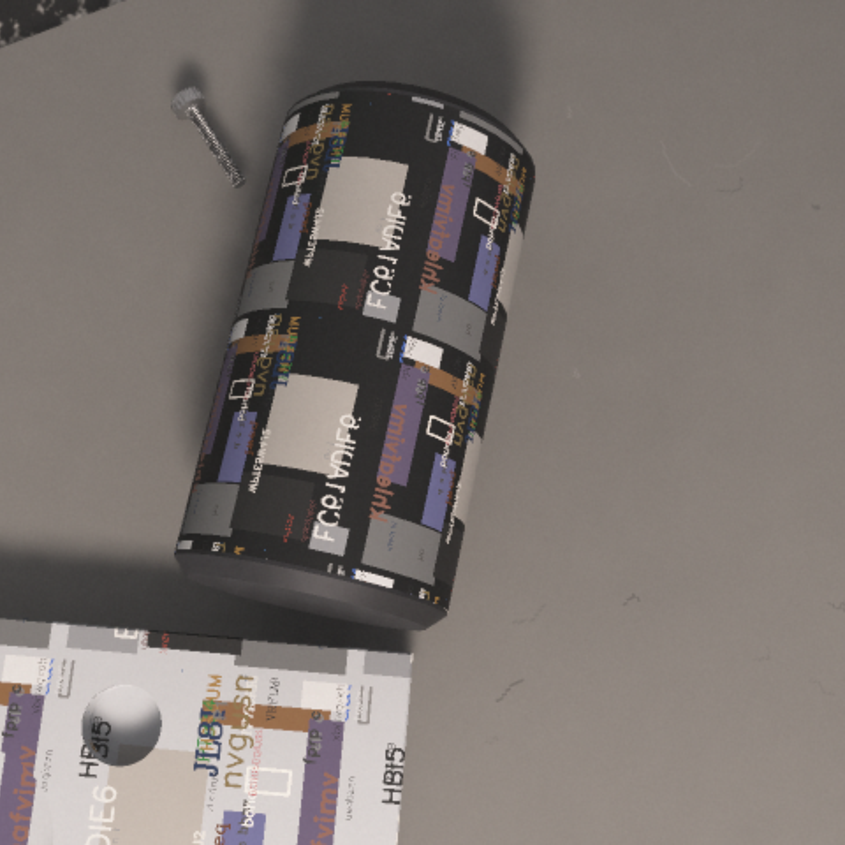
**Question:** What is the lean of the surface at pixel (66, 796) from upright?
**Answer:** 90 degrees.

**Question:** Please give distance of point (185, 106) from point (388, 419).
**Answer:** 13.1 centimeters.

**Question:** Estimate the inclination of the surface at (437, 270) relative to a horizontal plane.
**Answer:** 25 degrees.

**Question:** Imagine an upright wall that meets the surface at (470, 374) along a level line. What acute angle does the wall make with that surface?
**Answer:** 35 degrees.

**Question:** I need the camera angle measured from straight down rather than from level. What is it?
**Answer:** 13 degrees.

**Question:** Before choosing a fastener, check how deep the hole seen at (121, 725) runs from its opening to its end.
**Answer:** 0.8 centimeters.

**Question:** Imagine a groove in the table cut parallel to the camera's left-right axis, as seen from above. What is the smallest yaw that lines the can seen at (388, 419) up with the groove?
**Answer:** 78 degrees.

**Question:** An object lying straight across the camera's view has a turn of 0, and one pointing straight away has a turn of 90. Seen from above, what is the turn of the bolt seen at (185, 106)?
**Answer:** 57 degrees.

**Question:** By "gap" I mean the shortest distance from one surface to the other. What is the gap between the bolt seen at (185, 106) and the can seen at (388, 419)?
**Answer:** 2.0 centimeters.

